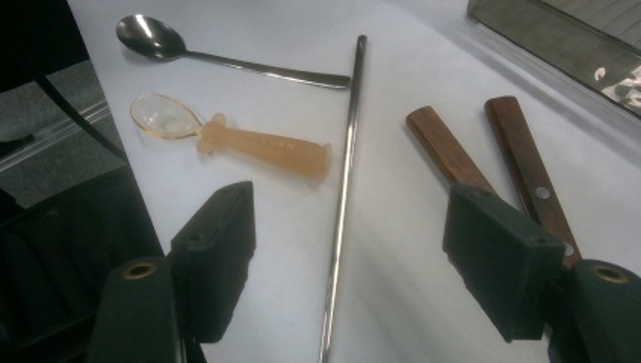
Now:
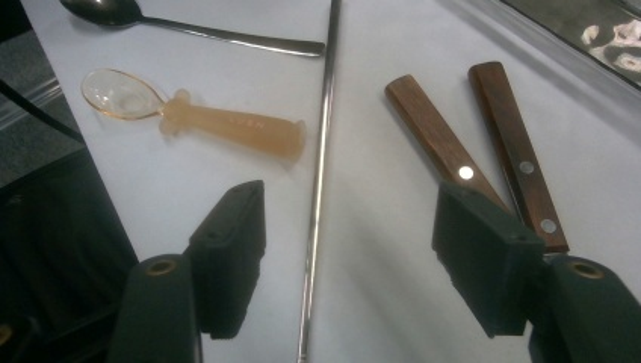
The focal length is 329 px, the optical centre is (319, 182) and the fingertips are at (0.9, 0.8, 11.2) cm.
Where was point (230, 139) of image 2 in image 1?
[261, 159]
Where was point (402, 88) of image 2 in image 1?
[423, 118]
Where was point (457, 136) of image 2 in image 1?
[474, 162]
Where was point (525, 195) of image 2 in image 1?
[542, 219]
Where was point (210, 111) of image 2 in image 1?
[244, 133]
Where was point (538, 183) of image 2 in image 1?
[555, 208]
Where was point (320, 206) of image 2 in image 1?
[343, 224]
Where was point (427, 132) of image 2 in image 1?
[445, 157]
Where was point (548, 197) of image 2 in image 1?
[564, 222]
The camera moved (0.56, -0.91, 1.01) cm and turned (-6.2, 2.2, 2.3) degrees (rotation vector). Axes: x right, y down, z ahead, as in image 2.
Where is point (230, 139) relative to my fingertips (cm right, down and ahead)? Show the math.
In image 1: (261, 159)
Lens distortion: small
Without the rotation = (261, 159) rotated by (6.2, -2.2, -2.3) degrees = (245, 125)
Parallax in x = 245 - 230 = 15 px
Pixels from centre = 245 - 319 = -74 px
Depth = (focal length · move right - pixels from centre · move ahead) / parallax = (329 · 0.56 - (-74) · 1.01) / 15 = (184.24 - (-74.74)) / 15 = 258.98 / 15 = 17.3 cm
Right of the camera = (x - centre x) · depth / focal length = (230 - 319) · 17.3 / 329 = -4.7 cm
Down from the camera = (y - centre y) · depth / focal length = (139 - 182) · 17.3 / 329 = -2.3 cm
From the fingertips = (right, down, depth) - fingertips = (-4.7, -2.3, 17.3) - (0.9, 0.8, 11.2) = (-5.6, -3.1, 6.1) cm
Would the fingertips close on that exact spot? no
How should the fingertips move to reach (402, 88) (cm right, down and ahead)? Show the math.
In image 1: (423, 118)
Lens distortion: small
Without the rotation = (423, 118) rotated by (6.2, -2.2, -2.3) degrees = (409, 77)
Parallax in y = 77 - 88 = -11 px
Pixels from centre = 77 - 182 = -105 px
Depth = (focal length · move down - pixels from centre · move ahead) / parallax = (329 · (-0.91) - (-105) · 1.01) / (-11) = (-299.39 - (-106.05)) / (-11) = -193.34 / (-11) = 17.6 cm
Right of the camera = (x - centre x) · depth / focal length = (402 - 319) · 17.6 / 329 = 4.4 cm
Down from the camera = (y - centre y) · depth / focal length = (88 - 182) · 17.6 / 329 = -5.0 cm
From the fingertips = (right, down, depth) - fingertips = (4.4, -5.0, 17.6) - (0.9, 0.8, 11.2) = (3.5, -5.8, 6.4) cm
Would the fingertips close on that exact spot? no
